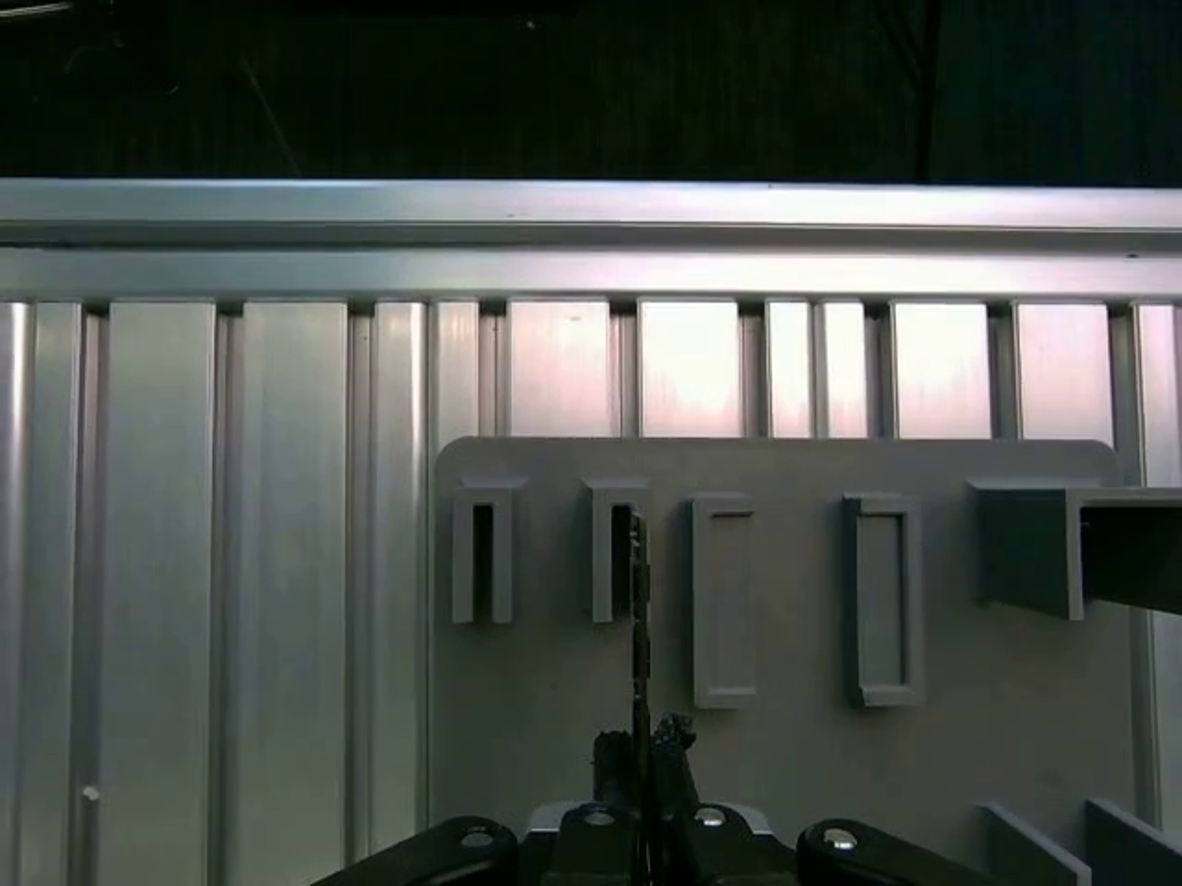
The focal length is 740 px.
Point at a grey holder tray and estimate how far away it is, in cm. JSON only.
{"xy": [892, 650], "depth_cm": 20.5}
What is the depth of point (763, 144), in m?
1.069
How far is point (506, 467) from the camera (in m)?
0.213
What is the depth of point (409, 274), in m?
0.220
